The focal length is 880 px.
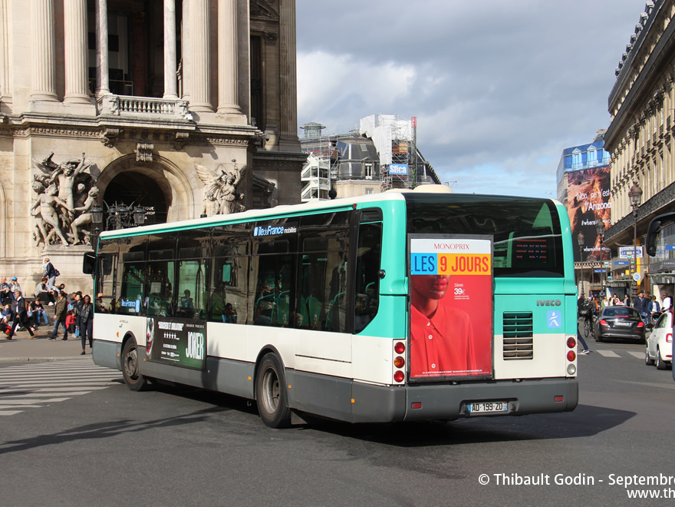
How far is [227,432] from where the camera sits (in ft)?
35.8

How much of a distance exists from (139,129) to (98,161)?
2155 millimetres

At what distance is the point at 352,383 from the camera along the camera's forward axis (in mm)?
9718

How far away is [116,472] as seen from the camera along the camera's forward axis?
8507 millimetres

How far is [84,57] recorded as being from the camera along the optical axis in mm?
35922

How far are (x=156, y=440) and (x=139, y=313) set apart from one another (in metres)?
5.80

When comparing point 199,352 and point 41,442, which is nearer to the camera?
point 41,442

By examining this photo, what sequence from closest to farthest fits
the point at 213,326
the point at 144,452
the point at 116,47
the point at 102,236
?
the point at 144,452 → the point at 213,326 → the point at 102,236 → the point at 116,47

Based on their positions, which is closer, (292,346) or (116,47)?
(292,346)

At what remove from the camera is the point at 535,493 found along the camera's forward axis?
750 cm

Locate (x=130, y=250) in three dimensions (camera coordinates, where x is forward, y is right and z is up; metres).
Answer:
(16.29, -3.82, 0.06)

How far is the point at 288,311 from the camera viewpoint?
36.7 feet

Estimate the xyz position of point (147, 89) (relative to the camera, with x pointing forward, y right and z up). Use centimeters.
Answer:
(4479, -964, 831)

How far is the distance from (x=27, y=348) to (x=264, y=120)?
27.1 meters

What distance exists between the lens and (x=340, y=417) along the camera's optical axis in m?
9.87

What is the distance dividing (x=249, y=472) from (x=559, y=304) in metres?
4.21

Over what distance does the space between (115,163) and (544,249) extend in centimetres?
2870

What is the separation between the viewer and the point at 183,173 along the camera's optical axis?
123 feet

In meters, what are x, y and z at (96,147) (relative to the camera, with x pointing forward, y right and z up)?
(35.92, -9.81, 4.32)

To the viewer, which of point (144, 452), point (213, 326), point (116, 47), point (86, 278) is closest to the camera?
point (144, 452)

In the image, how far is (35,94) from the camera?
1387 inches

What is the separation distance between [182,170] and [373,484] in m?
31.0

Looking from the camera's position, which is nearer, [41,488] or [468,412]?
[41,488]
